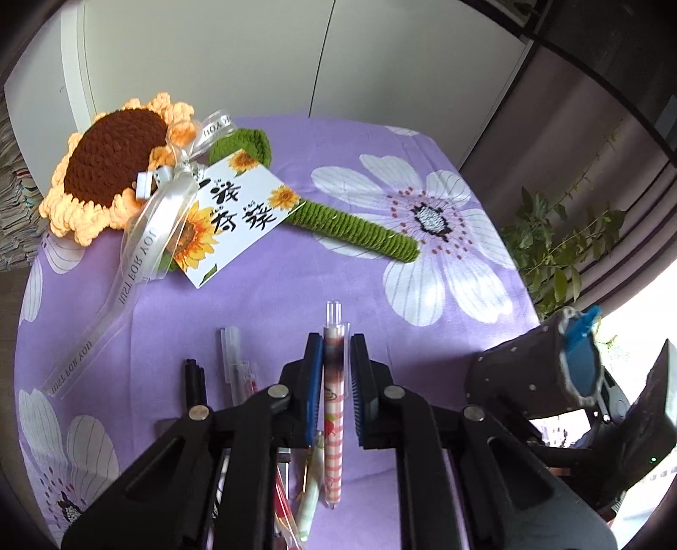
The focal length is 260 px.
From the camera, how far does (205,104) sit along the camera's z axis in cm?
41.3

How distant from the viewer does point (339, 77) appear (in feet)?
1.464

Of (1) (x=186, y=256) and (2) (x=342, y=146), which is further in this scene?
(2) (x=342, y=146)

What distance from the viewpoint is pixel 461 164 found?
0.767 metres

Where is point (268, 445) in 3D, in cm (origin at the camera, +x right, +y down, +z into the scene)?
(-1.8, 4.3, 5.4)

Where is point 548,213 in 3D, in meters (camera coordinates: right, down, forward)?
(0.476, -0.143, 0.438)

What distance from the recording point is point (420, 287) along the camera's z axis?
0.224m

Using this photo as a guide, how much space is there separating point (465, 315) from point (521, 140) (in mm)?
704

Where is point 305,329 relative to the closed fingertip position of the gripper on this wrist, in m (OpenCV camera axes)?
(-0.024, 0.003, 0.053)

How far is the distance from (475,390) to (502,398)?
0.032 metres

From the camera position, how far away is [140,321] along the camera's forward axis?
153 millimetres

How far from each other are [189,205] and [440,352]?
8.86 inches

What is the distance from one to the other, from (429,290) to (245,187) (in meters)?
0.183

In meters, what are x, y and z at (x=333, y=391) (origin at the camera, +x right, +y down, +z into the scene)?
(-0.003, 0.053, 0.111)

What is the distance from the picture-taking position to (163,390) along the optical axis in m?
0.135

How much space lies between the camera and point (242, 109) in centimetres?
45.9

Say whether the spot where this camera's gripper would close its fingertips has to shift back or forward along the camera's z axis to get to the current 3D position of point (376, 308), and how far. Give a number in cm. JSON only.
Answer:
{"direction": "forward", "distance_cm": 7.4}

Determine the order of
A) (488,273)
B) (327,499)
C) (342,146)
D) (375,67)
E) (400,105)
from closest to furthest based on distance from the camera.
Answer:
(327,499) < (488,273) < (342,146) < (375,67) < (400,105)

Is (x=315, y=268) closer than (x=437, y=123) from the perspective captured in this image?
Yes

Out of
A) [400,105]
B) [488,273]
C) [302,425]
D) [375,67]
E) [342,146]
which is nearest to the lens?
[302,425]

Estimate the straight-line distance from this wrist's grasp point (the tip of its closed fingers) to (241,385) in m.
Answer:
0.074

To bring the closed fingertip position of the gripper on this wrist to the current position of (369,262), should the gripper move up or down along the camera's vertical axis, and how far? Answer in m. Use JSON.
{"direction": "up", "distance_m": 0.047}

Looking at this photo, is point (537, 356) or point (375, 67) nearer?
point (537, 356)

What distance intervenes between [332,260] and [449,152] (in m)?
0.716

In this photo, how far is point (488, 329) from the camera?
219mm

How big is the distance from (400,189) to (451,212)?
0.069 metres

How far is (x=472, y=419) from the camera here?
6.2 cm
